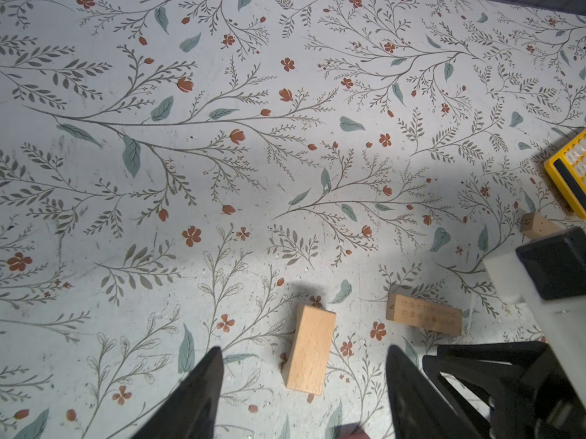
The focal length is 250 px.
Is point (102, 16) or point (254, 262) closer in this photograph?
point (254, 262)

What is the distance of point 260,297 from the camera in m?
0.23

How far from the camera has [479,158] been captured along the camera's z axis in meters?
0.31

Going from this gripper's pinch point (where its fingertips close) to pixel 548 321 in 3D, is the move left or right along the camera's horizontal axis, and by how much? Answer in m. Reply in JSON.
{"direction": "right", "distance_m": 0.136}

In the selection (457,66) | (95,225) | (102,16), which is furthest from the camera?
(457,66)

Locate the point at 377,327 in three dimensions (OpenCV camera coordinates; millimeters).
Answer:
(84, 101, 242)

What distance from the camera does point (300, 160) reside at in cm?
26.8

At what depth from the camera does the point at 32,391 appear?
7.47 inches

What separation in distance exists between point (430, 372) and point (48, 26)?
18.54 inches

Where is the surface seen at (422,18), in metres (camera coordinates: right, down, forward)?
(0.189, -0.274, 0.350)

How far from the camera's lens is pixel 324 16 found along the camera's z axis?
0.32 metres

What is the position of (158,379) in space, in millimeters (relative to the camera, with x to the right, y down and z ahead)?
(-107, 120, 204)

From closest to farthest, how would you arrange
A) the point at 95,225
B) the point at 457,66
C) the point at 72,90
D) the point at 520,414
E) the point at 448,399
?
the point at 520,414
the point at 448,399
the point at 95,225
the point at 72,90
the point at 457,66

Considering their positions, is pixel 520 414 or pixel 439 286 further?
pixel 439 286

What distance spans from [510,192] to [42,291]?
49.9 centimetres

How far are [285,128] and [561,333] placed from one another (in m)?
0.26

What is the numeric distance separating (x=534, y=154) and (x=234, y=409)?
467mm

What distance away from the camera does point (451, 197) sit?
0.29 metres

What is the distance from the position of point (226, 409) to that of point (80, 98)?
0.30 metres

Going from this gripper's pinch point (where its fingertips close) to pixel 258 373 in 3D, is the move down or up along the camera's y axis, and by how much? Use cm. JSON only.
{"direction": "down", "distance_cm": 7.4}

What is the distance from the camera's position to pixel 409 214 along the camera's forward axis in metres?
0.28

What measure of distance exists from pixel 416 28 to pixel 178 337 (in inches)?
18.15

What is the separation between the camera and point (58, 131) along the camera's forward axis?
9.19 inches

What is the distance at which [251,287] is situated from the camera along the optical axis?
0.23 meters

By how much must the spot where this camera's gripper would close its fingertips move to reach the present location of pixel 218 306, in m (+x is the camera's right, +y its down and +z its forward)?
(-0.069, 0.021, 0.129)

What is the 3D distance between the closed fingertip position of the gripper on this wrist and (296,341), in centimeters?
11.3
